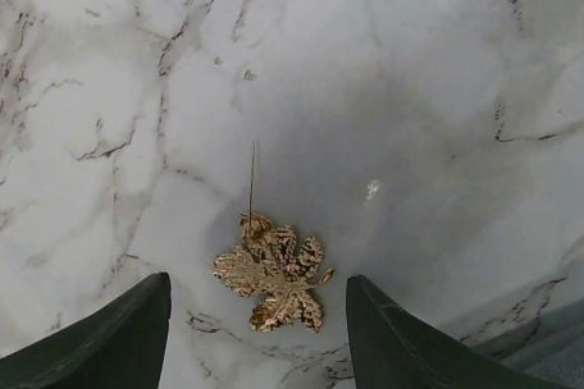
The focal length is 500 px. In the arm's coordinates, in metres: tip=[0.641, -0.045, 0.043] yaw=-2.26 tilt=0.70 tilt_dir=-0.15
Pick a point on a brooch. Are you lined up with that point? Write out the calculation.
Brooch: pixel (275, 273)
Where the gripper would land if it went straight down: (275, 268)
Offset right in the image: about 0.001 m
Offset up in the image: about -0.002 m
Image right, in the arm's axes = (cos(yaw), sin(yaw)) = (cos(-2.26), sin(-2.26)) = (-0.636, -0.772)
Image up, in the arm's axes = (-sin(yaw), cos(yaw)) = (0.772, -0.636)
Move = offset right * image right + offset up * image up = 0.001 * (-0.636, -0.772) + (-0.002) * (0.772, -0.636) = (-0.002, 0.001) m
New position = tip + move = (0.641, -0.045) + (-0.002, 0.001) = (0.639, -0.044) m
Length of the move = sqrt((-0.002)^2 + 0.001^2) = 0.002 m
Lined up (within 0.02 m)? 0.002 < 0.02, so yes
